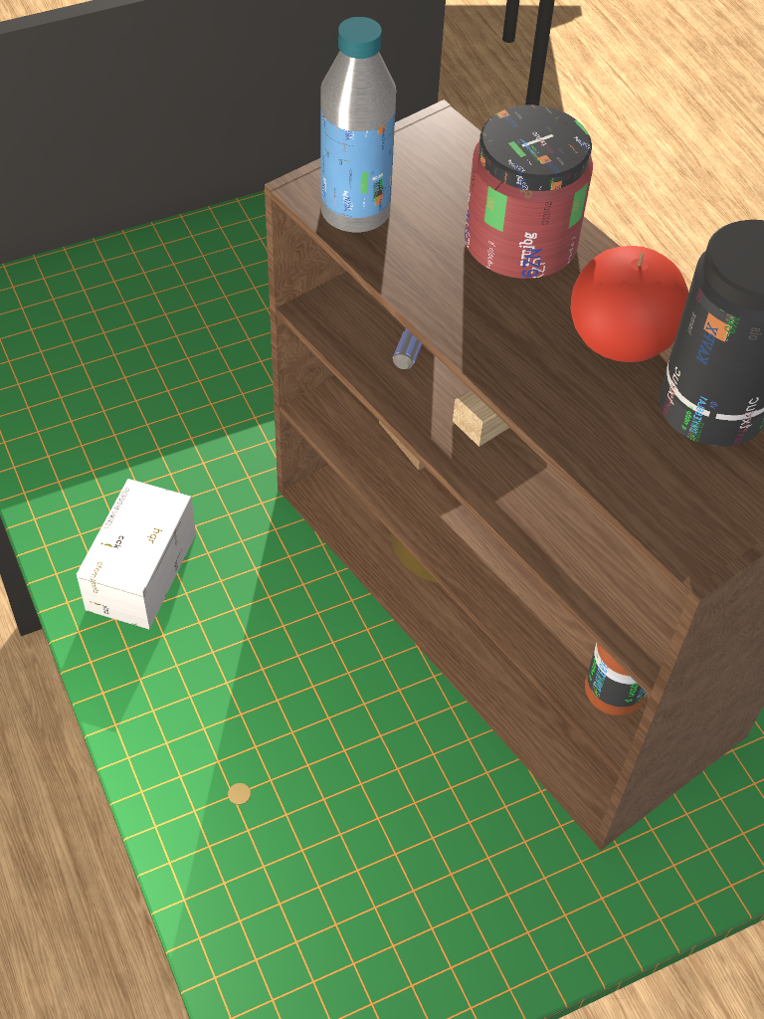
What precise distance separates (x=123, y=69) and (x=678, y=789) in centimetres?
93.0

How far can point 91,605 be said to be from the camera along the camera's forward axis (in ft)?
4.429

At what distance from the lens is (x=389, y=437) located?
1.320 m

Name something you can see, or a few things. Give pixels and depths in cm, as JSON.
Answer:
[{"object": "jar", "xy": [528, 191], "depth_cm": 100.7}, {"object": "box", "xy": [137, 553], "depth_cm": 132.5}]

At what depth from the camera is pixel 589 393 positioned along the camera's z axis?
3.314 feet

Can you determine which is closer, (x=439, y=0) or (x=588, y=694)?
(x=588, y=694)

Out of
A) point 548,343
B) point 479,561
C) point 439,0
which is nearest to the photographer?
point 548,343

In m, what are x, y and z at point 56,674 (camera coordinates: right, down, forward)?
(-0.500, 0.253, 2.176)

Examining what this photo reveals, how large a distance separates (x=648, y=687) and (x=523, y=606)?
8.27 inches

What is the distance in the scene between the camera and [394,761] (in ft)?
4.195

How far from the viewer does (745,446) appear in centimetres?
98.6

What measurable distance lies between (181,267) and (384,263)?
0.614m

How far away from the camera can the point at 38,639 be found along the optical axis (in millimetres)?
2211

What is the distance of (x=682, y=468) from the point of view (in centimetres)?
97.3

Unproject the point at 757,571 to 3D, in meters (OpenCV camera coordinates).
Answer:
(0.252, 0.042, 0.949)

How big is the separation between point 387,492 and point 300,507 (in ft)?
0.571

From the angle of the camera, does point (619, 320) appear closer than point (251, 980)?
Yes

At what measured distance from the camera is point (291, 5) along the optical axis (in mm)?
1538
